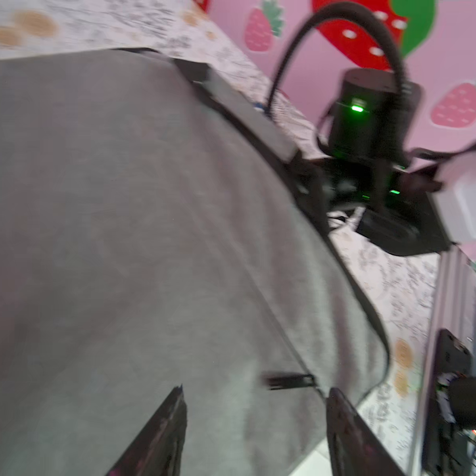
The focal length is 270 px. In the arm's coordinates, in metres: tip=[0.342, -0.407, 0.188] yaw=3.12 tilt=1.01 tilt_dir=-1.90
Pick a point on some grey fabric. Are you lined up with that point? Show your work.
Grey fabric: pixel (26, 314)
Going straight down, the gripper lands at: (185, 389)
Gap right in the picture ≈ -0.113 m
Gap up in the picture ≈ 0.043 m
Picture right, in the arm's axes = (cos(yaw), sin(yaw)) = (cos(3.12), sin(3.12)) = (-1.000, 0.022)
Picture up, in the arm's axes = (-sin(yaw), cos(yaw)) = (-0.022, -1.000)
Move = gap right * picture right + gap up * picture up = -0.113 * (-1.000, 0.022) + 0.043 * (-0.022, -1.000) = (0.112, -0.045) m
Goal = tip + move = (0.342, -0.407) + (0.112, -0.045) = (0.454, -0.452) m
Length of the move = sqrt(0.112^2 + (-0.045)^2) = 0.121 m
Lined up (within 0.02 m)? 0.121 >= 0.02, so no
